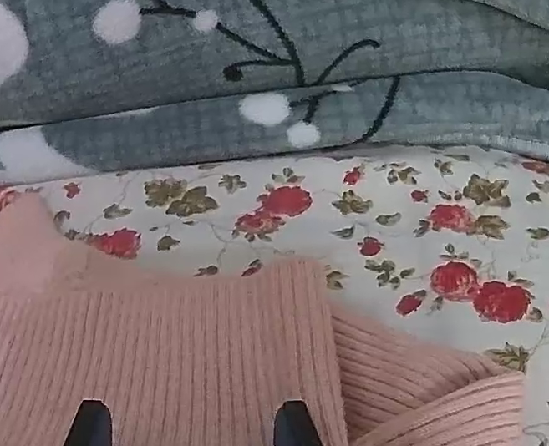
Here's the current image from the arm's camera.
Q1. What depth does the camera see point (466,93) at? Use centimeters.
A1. Point (466,93) sits about 23.6cm away.

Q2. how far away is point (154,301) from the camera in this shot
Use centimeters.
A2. 15.9cm, roughly.

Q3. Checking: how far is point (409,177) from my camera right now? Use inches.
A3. Estimated at 8.9in.

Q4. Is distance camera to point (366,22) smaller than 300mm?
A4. yes

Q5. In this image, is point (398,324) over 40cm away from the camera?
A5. no

